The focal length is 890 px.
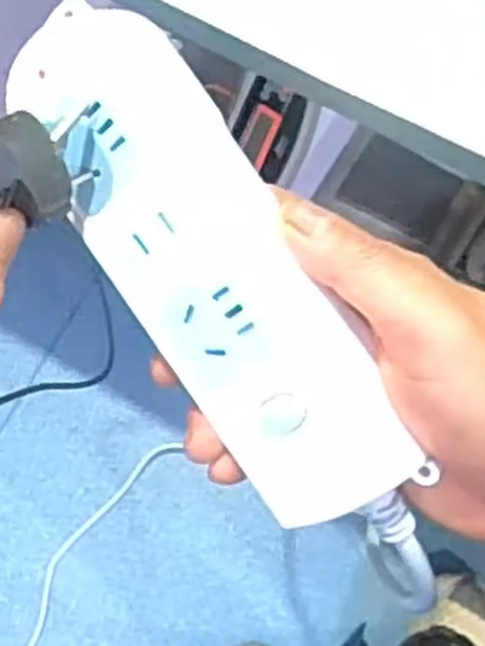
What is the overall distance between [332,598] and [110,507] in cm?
33.1

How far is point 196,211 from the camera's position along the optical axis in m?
0.26

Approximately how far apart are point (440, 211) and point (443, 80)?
44.5 cm

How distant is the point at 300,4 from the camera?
0.64 meters

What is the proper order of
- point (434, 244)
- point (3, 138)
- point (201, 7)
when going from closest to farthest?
point (3, 138), point (201, 7), point (434, 244)

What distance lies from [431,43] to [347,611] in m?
0.82

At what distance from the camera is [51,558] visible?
1.22m

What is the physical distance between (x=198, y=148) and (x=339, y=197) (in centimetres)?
84.9

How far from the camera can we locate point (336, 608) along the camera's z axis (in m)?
1.22

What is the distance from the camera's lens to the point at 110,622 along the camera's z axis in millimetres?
1217

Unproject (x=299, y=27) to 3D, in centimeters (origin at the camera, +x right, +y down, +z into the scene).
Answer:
(4.0, -21.0, 63.7)

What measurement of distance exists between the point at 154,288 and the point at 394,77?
1.393 feet

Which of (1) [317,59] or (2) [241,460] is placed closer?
(2) [241,460]

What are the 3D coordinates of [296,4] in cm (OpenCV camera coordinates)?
(3.8, -22.7, 63.9)

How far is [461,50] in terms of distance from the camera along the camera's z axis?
63.5cm

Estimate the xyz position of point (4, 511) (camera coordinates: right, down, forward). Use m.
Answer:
(-0.337, 0.267, 1.242)

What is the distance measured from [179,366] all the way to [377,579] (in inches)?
40.14

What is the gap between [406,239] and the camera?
1.08m

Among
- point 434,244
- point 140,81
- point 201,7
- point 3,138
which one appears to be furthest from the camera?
point 434,244

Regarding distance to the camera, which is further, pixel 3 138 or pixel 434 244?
pixel 434 244

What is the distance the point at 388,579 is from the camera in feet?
4.00

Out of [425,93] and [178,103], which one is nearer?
[178,103]

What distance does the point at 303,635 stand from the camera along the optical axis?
1207 millimetres
